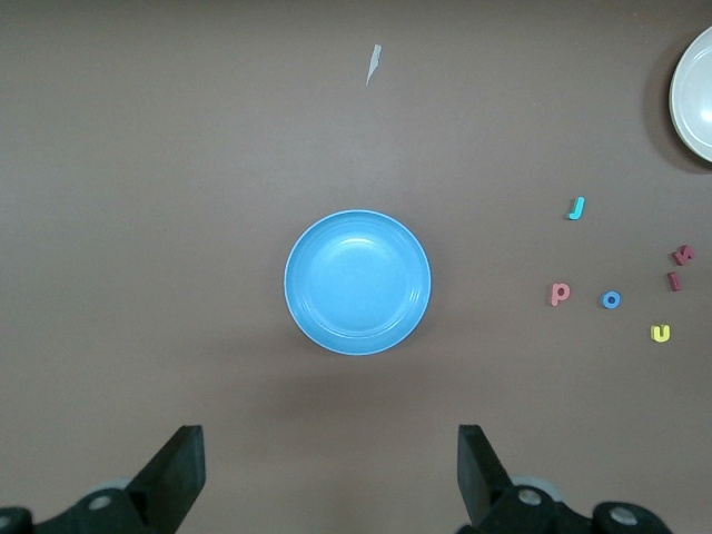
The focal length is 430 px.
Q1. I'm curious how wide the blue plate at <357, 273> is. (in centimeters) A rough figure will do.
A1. I'd say 19 centimeters.

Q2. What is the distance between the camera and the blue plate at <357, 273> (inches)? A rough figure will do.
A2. 24 inches from the camera.

